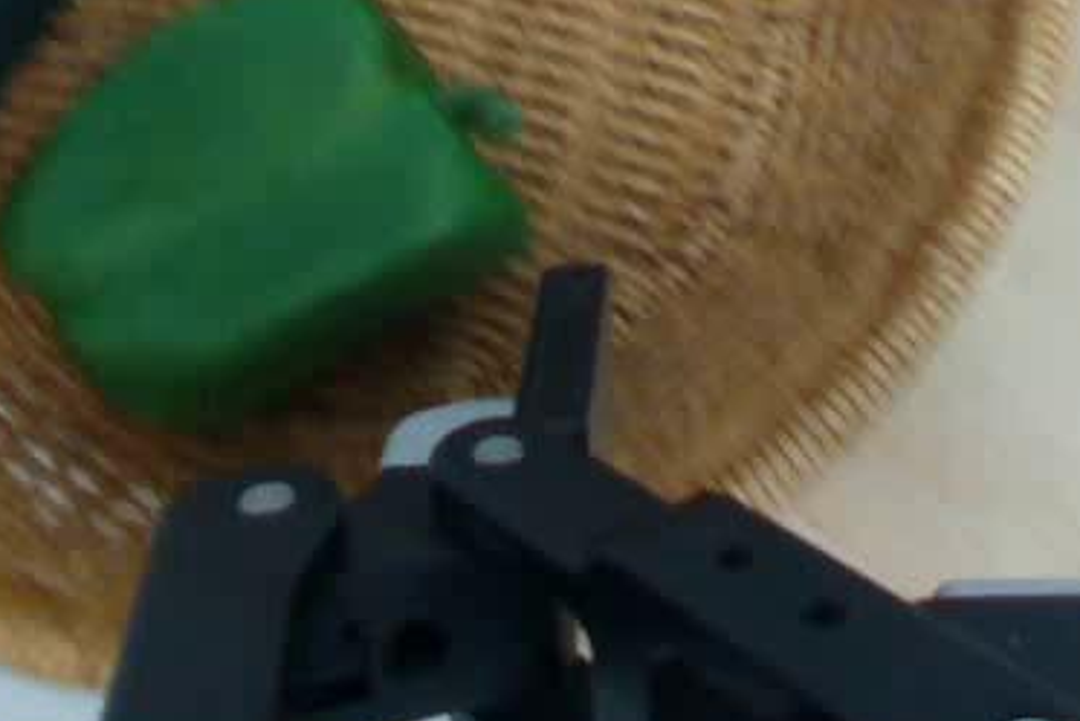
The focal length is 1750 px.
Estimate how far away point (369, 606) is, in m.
0.126
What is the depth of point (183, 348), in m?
0.288
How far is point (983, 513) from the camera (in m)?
0.334
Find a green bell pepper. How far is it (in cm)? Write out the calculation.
Position in the image: (256, 189)
Endpoints: (49, 317), (442, 82)
Size in the image = √((442 - 49)² + (317 - 82)²) = 458 px
Actual size ≈ 7.6 cm
Depth = focal length · actual size / size in the image = 1750 · 7.6 / 458 = 29.0 cm
